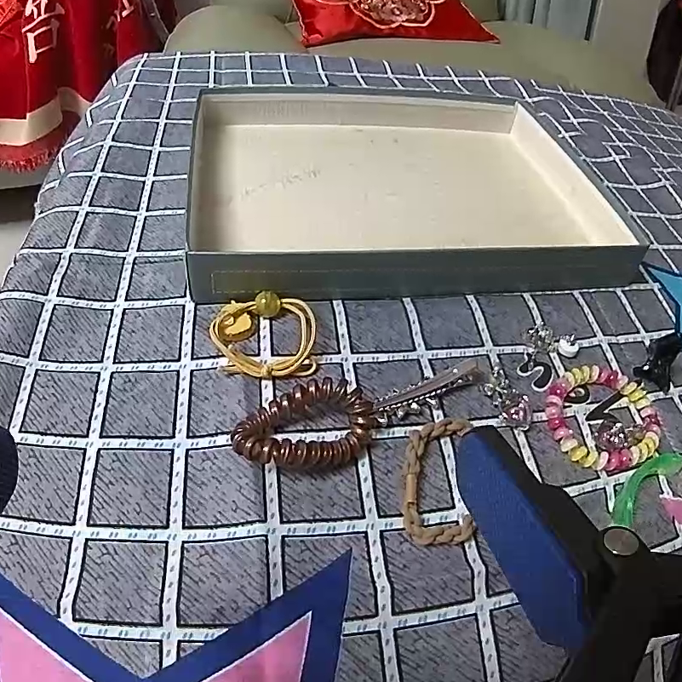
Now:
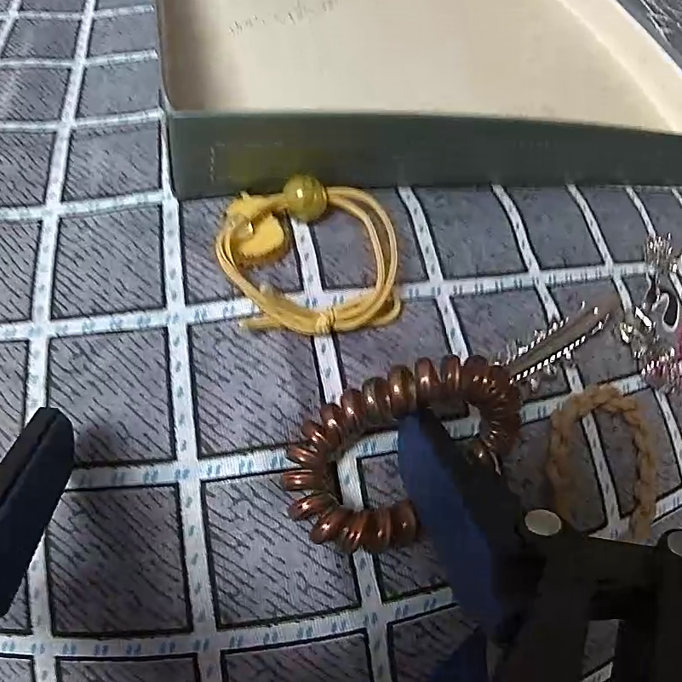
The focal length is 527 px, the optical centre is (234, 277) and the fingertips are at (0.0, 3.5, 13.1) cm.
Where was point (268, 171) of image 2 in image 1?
[248, 288]
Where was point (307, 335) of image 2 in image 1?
[257, 378]
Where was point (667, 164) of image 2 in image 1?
[576, 272]
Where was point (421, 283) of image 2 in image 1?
[334, 355]
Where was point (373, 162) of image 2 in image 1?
[319, 282]
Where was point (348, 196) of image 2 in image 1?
[294, 303]
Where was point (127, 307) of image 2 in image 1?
[158, 359]
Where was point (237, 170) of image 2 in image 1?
[229, 287]
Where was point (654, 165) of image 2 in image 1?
[560, 274]
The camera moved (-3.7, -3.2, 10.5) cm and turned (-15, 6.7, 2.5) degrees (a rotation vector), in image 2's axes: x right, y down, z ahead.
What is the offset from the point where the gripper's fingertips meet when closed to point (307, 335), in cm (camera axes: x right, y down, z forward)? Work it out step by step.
Match in image 1: (257, 378)
Lens distortion: small
Corrected for the turn = (257, 378) rotated by (15, -6.7, -2.5) degrees = (196, 239)
Shift in x = 196 - 307 = -111 px
Pixels from centre = 196 - 234 = -38 px
Depth = (focal length * move right - pixels from centre * move ahead) / shift = (527 * (-3.7) - (-38) * 10.5) / (-111) = (-1949.9 - (-399)) / (-111) = -1550.9 / (-111) = 14.0 cm
Right of the camera = (x - centre x) * depth / focal length = (307 - 234) * 14.0 / 527 = 1.9 cm
Down from the camera = (y - centre y) * depth / focal length = (335 - 277) * 14.0 / 527 = 1.5 cm
From the fingertips = (right, down, depth) - fingertips = (1.9, 1.5, 14.0) - (0.0, 3.5, 13.1) = (1.9, -2.0, 0.9) cm
Between the fingers? maybe
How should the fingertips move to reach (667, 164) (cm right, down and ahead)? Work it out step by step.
Match in image 1: (576, 272)
Lens distortion: too large to triangulate
Depth by eye: about 17.3 cm
Right of the camera: about 19.5 cm
Down from the camera: about -5.1 cm
From the fingertips = (right, down, depth) - fingertips = (19.5, -5.1, 17.3) - (0.0, 3.5, 13.1) = (19.5, -8.6, 4.2) cm
Between the fingers? no
